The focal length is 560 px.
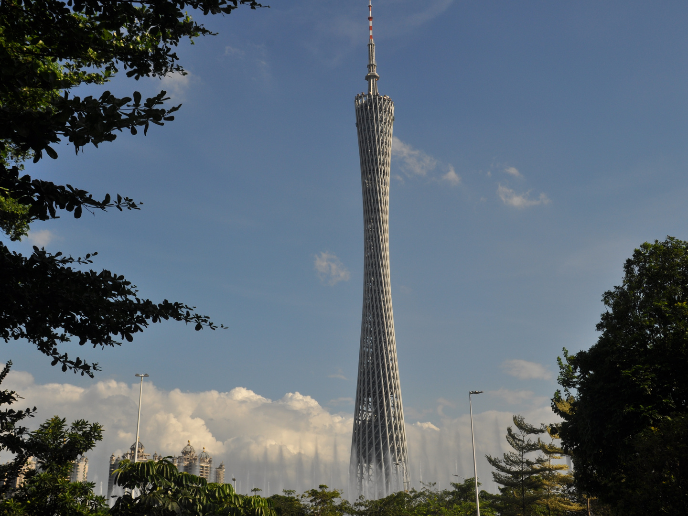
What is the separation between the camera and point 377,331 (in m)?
49.3

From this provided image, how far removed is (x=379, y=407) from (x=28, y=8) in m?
46.5

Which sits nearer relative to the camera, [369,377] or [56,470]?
[56,470]

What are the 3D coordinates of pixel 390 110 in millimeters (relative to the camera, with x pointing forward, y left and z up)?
(54726, -4552, 14522)

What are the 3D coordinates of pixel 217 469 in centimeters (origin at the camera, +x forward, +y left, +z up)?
(7633, 1709, -2865)

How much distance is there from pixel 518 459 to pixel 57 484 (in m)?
33.1

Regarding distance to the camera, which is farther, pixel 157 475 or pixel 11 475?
pixel 157 475

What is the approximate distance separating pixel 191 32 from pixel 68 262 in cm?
280

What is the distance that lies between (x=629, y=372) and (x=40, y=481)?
16619 mm

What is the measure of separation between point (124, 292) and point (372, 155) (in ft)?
157

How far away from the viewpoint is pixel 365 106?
54.3 meters

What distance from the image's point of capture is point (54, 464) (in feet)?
36.2

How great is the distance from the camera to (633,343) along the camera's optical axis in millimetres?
19686

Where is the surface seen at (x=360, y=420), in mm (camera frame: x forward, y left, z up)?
(49293, -1438, -14352)

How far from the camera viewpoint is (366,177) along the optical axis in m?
51.7

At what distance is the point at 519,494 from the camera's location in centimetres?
3796

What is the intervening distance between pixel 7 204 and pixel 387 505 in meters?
27.3

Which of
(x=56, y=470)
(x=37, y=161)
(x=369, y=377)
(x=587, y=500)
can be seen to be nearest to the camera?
(x=37, y=161)

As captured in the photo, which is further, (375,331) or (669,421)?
(375,331)

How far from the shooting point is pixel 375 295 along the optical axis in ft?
164

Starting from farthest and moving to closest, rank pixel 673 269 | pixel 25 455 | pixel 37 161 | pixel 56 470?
pixel 673 269
pixel 56 470
pixel 25 455
pixel 37 161

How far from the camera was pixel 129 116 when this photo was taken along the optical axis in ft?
14.7

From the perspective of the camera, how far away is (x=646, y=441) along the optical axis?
607 inches
